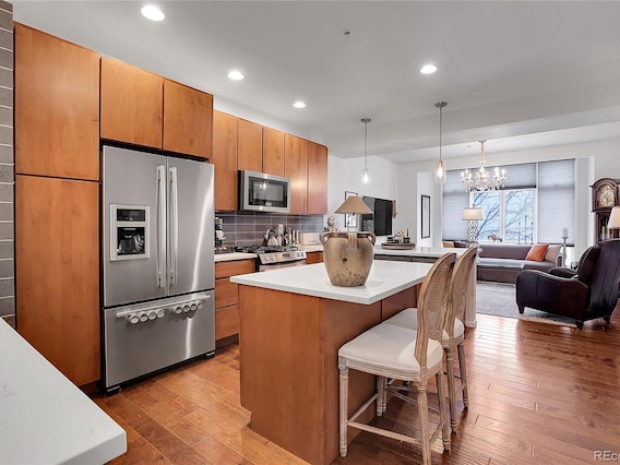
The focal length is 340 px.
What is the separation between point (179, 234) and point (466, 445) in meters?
2.44

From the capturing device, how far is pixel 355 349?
1.66 metres

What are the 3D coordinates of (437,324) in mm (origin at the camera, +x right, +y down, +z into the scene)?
(598, 433, 1598)

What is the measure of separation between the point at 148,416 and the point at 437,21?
3312 millimetres

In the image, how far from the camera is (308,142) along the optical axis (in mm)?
4825

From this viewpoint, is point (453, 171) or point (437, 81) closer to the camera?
point (437, 81)

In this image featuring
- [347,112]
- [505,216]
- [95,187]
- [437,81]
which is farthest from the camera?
[505,216]

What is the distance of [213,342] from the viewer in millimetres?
3125

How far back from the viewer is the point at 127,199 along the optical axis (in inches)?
99.6

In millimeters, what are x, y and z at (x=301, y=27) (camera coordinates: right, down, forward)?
(-59, -1542, 2581)

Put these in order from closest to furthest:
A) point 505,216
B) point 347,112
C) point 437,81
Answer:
point 437,81, point 347,112, point 505,216

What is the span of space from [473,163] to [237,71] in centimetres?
650

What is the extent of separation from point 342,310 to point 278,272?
0.65 m

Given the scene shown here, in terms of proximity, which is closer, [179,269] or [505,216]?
[179,269]

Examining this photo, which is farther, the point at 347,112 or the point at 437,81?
the point at 347,112

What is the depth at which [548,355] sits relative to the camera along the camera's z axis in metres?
3.09

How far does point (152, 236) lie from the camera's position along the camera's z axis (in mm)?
2659

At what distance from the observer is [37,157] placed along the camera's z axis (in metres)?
2.16

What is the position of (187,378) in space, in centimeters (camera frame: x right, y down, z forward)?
(-96, 114, 270)

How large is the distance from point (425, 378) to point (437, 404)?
943mm

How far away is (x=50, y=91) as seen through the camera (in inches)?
86.9

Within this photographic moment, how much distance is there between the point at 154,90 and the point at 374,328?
2446mm

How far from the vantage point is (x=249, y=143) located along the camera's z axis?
3959 mm
